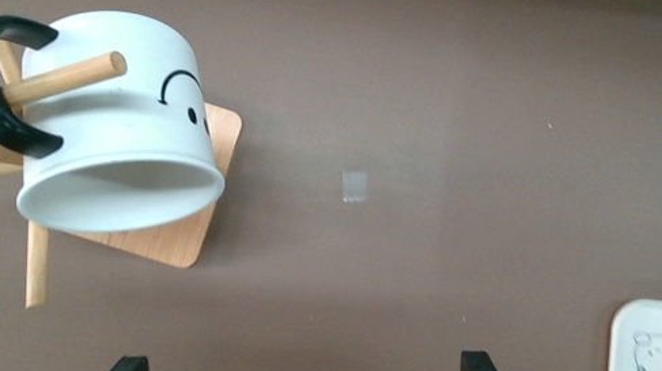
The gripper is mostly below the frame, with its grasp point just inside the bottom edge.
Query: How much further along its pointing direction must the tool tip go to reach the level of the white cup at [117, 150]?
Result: About 66 mm.
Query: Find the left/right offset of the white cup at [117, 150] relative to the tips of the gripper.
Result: Left 86 mm.
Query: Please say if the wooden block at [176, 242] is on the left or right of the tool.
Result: Left.
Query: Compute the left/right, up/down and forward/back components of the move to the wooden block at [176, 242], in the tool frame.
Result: Left 150 mm, down 42 mm, forward 343 mm.
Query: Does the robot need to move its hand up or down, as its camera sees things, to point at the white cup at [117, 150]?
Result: Up.
